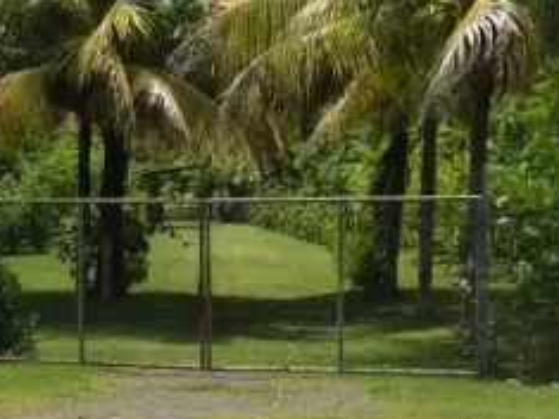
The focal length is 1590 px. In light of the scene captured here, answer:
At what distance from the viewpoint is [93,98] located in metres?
25.7

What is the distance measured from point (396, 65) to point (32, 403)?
24.8ft

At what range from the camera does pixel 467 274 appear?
18.0 m

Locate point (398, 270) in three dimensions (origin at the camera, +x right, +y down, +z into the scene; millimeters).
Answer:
(2336, 1225, 32666)

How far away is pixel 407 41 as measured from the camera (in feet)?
63.9

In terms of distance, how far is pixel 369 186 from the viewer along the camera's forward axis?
35.8 meters

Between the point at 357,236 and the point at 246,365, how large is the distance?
13033mm

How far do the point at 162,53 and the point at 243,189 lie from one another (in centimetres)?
2288

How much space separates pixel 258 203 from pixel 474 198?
2.45 metres

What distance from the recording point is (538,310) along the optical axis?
677 inches

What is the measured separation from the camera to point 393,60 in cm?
1982

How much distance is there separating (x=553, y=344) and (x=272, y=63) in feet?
16.2

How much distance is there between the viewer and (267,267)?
3774 centimetres

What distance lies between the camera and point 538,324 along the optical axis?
1725 centimetres

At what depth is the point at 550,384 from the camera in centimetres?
1697

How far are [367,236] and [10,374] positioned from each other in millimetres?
14157

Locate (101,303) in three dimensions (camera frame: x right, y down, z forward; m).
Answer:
(-3.10, 1.64, 27.72)

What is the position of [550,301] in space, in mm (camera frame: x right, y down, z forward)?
(2767, 958, 17119)

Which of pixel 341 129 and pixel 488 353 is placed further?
pixel 341 129
